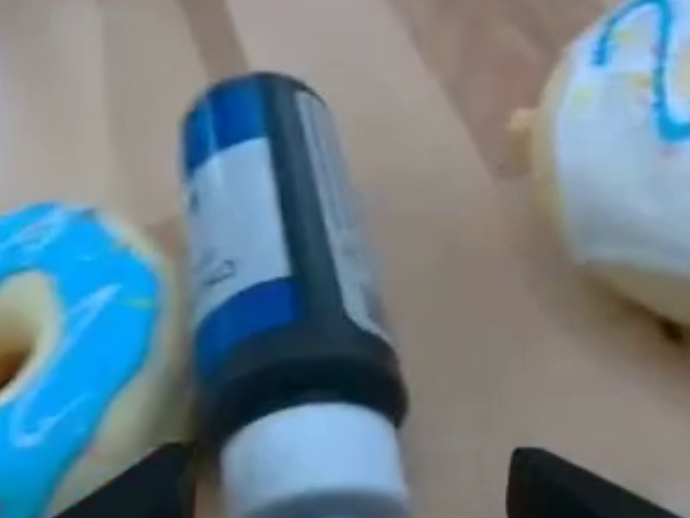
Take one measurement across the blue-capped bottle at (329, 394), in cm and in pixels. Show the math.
Physical size: about 3.1 cm
Edges: (204, 427), (401, 376)
Apparent size = sqrt((401 - 204)^2 + (427 - 376)^2) = 203 px
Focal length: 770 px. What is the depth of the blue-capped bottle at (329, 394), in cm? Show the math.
Distance from the camera = focal length * physical size / apparent size = 770 * 3.1 / 203 = 11.8 cm
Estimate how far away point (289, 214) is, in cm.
13.1
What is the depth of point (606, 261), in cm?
12.9
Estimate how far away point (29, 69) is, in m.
0.256
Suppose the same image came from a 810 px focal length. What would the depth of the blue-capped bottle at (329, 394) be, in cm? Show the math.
Distance from the camera = focal length * physical size / apparent size = 810 * 3.1 / 203 = 12.4 cm
